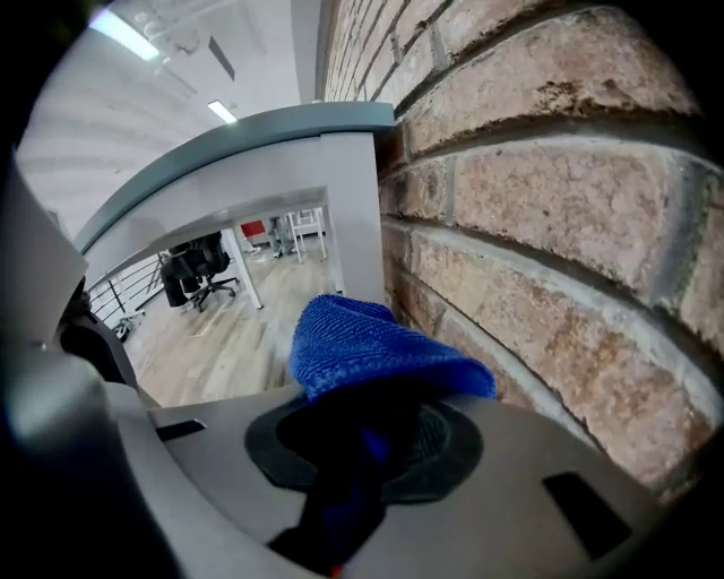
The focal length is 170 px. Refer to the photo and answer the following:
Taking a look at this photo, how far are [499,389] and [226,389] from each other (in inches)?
42.52

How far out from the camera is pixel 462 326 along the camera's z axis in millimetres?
122

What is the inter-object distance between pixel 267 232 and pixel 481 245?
10.551 ft

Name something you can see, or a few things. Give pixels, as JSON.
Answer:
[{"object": "cloth", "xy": [363, 344]}]

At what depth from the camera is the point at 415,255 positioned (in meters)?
0.17

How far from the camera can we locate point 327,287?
151.3 centimetres

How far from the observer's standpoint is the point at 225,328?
1.11 m

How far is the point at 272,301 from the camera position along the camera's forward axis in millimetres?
1417

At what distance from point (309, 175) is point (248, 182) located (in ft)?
0.19

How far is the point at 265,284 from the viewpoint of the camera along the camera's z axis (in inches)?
69.37

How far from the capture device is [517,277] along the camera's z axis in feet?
0.23

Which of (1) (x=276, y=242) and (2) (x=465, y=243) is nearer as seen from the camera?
(2) (x=465, y=243)

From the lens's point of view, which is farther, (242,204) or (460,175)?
(242,204)

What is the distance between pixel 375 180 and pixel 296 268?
6.944 ft

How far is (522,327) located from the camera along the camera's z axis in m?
0.07

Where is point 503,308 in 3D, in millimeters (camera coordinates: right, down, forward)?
(79, 9, 82)

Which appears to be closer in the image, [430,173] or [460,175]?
[460,175]

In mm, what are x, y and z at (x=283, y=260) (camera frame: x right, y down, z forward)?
(-1276, -500, 2487)
